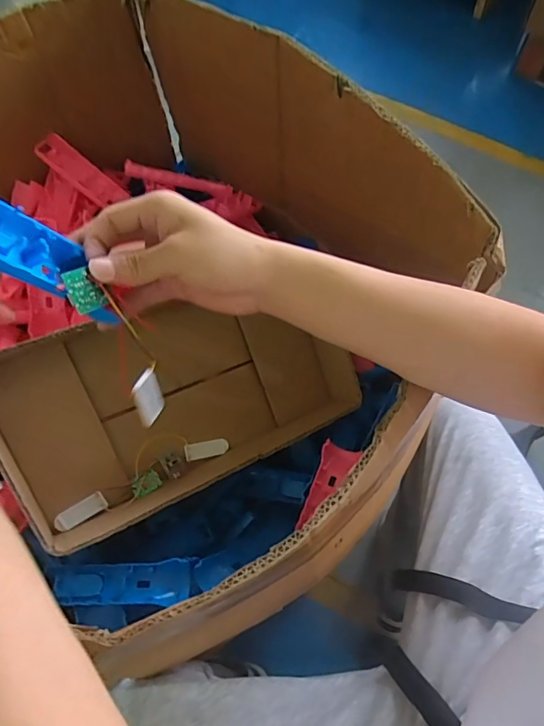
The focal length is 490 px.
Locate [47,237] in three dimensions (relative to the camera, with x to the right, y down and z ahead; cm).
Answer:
(-14.3, -7.8, 33.8)

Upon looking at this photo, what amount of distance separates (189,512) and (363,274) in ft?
1.34

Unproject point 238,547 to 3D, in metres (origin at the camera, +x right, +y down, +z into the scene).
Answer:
(-0.041, 0.237, 0.605)

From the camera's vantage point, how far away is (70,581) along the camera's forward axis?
539 mm

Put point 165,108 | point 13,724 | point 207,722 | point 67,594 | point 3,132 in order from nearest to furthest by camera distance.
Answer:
point 13,724 < point 207,722 < point 67,594 < point 3,132 < point 165,108

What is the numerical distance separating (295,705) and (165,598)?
178mm

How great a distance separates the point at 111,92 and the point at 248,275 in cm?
55.1

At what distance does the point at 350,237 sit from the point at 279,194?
163mm

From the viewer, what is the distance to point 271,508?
25.45 inches

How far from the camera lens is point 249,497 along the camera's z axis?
655mm

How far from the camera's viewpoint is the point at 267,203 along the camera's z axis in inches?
32.64

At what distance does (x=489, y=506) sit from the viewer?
0.52 meters

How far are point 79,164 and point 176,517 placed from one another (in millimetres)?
501

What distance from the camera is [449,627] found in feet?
1.45

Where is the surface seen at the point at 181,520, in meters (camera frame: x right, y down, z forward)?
(-0.113, 0.204, 0.615)

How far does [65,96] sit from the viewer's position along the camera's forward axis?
28.42 inches

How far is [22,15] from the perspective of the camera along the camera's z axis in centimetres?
63.6

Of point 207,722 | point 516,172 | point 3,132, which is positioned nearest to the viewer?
point 207,722

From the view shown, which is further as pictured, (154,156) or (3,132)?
(154,156)

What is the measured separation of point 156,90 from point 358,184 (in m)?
0.35

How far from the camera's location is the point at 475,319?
34.6 cm

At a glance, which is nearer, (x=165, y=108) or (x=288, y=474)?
(x=288, y=474)

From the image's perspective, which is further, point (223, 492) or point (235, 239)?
point (223, 492)
